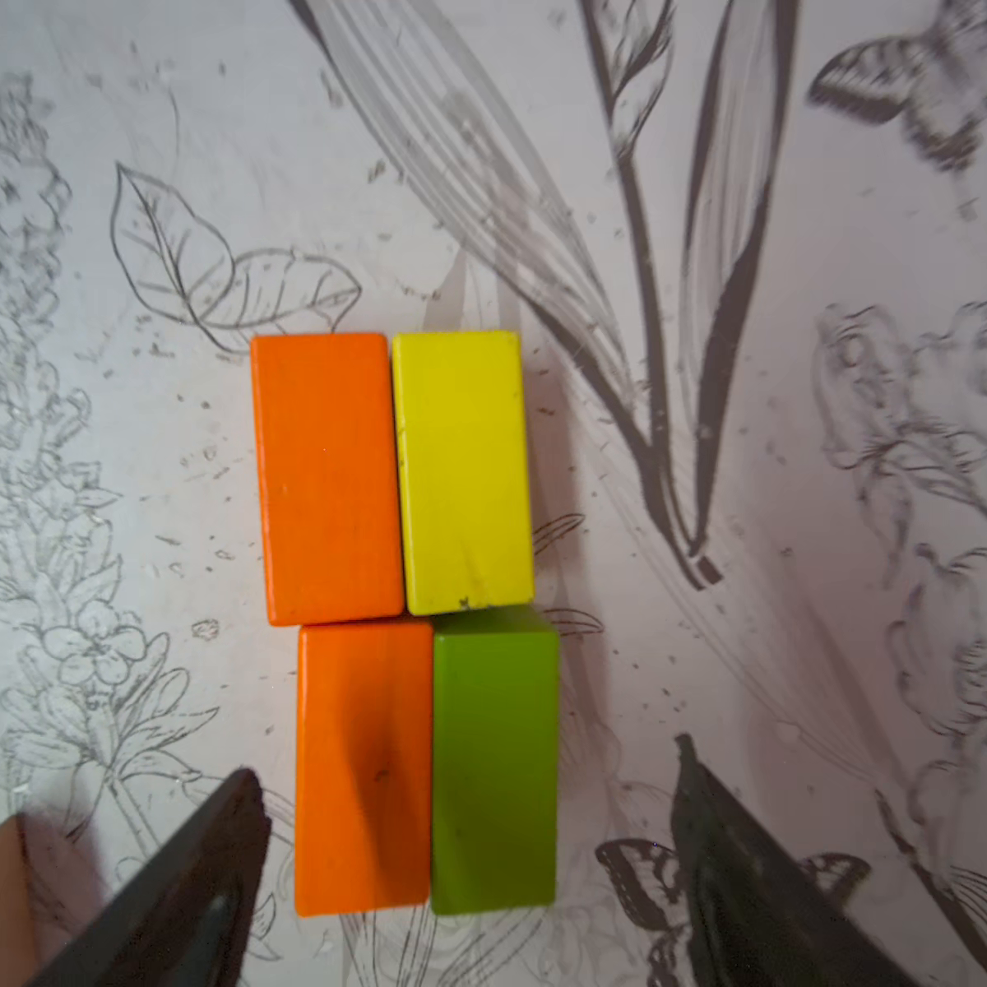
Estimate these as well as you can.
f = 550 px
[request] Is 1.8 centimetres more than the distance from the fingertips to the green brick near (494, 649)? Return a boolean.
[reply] false
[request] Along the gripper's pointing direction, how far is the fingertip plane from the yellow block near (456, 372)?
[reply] approx. 61 millimetres
